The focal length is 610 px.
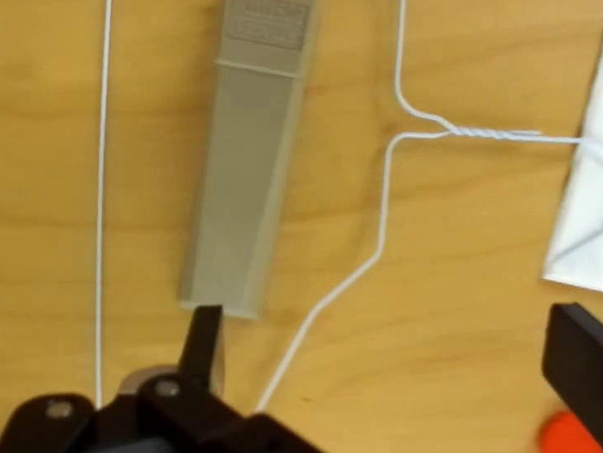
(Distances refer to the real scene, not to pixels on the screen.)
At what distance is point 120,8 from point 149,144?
0.057m

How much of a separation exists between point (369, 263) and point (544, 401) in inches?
4.12

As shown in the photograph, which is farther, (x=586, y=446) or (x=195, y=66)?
(x=586, y=446)

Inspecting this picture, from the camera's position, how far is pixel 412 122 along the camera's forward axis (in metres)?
0.268

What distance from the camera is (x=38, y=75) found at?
255 millimetres

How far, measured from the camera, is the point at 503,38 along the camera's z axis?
26.9 cm

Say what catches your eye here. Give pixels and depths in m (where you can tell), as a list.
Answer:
- grey-brown stapler [253, 148]: 0.247 m
- red disc [571, 443]: 0.281 m
- thin white cord [100, 200]

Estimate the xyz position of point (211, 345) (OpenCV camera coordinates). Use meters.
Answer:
(-0.020, 0.026, 0.133)

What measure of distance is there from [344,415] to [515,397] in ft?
0.260

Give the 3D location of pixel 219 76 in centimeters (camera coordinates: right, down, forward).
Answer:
(-3.3, -6.0, 24.4)

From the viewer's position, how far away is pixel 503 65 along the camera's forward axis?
0.270 meters

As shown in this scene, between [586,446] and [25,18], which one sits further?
[586,446]

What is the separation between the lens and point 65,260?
0.859ft

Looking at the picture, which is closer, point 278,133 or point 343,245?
point 278,133

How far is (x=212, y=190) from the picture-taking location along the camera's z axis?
25.0 centimetres

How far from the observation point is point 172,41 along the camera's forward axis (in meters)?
0.258

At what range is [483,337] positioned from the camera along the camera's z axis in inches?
10.94
